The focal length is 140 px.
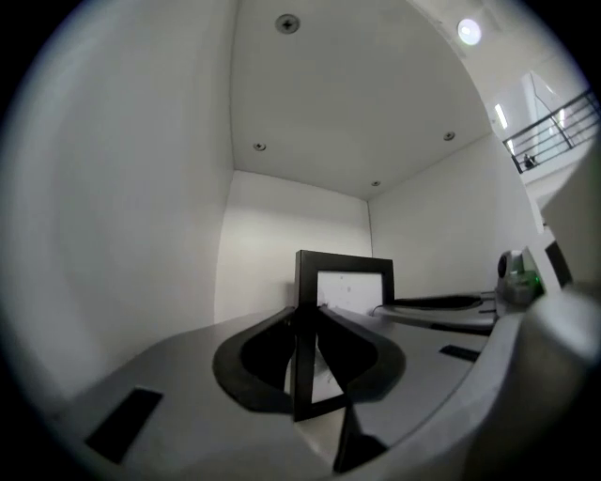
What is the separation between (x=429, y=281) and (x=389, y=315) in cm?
10.5

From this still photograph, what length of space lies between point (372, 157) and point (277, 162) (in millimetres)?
125

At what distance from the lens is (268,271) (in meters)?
0.18

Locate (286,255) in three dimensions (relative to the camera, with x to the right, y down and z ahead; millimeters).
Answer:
(-23, 22, 193)

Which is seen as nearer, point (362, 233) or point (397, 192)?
point (397, 192)

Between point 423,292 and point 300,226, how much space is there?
19.6 centimetres

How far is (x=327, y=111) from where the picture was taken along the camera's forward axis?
0.10 metres

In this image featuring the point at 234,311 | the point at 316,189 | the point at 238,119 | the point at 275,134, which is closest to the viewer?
the point at 238,119

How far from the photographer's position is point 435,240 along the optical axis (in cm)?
14.4

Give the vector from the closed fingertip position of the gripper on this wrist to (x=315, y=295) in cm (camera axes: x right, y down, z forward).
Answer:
(0.1, -0.8, 0.0)

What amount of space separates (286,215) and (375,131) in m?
0.15

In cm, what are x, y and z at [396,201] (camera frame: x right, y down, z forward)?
(15.5, -6.3, 20.7)

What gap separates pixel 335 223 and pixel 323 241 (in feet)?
0.14

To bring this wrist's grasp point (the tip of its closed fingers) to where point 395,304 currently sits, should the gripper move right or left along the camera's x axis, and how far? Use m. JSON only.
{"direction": "right", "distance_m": 0.093}

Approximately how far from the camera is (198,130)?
6.0 centimetres

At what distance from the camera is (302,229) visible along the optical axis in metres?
0.21

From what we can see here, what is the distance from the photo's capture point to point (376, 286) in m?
0.13

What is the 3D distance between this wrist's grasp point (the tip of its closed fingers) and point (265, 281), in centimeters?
8.7

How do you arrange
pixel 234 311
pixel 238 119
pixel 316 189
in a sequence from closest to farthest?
pixel 238 119
pixel 234 311
pixel 316 189

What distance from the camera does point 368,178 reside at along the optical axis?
0.20 metres

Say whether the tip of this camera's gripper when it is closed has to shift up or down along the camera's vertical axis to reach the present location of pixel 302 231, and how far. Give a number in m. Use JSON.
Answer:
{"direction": "up", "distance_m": 0.065}

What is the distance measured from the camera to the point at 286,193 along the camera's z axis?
210 millimetres

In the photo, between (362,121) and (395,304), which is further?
(395,304)

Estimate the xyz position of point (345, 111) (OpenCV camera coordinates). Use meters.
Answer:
(0.038, -0.118, 0.102)

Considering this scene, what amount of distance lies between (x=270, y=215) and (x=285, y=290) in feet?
0.35

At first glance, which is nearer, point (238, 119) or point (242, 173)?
point (238, 119)

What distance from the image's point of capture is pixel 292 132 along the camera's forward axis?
0.13m
